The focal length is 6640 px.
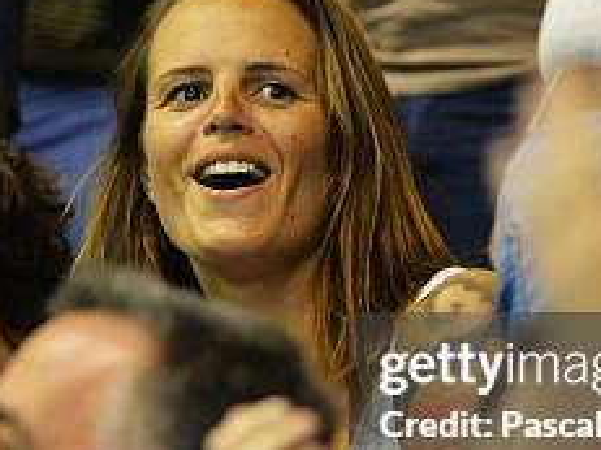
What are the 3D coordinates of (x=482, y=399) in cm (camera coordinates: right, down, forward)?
(17, 16, 616)

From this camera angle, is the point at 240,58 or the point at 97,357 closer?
the point at 97,357

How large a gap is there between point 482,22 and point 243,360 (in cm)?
293

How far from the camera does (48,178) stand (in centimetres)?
827

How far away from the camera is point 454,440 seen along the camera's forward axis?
650 cm

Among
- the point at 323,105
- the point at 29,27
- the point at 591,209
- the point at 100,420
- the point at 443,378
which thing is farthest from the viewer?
the point at 29,27

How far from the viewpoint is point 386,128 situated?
7506 mm

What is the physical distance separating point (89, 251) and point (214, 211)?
298 millimetres

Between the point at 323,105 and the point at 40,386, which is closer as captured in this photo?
the point at 40,386

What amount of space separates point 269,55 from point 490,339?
1427 millimetres

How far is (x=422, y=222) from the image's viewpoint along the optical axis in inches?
292

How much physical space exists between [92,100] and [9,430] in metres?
4.10

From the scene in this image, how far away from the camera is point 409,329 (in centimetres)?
699

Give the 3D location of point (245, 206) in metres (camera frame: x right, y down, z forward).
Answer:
(-0.06, -0.02, 7.36)

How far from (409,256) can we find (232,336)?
7.04 feet

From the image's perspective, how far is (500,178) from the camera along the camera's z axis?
5.39m

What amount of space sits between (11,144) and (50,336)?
3.00 meters

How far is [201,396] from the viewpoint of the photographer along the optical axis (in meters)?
5.16

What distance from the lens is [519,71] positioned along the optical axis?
8.04m

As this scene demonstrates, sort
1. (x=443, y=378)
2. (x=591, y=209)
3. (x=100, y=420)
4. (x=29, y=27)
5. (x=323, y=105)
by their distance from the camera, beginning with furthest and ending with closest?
(x=29, y=27) > (x=323, y=105) > (x=443, y=378) > (x=100, y=420) > (x=591, y=209)

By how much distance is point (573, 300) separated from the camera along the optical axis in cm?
417

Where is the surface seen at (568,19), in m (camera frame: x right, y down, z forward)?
(0.23, -0.18, 5.73)
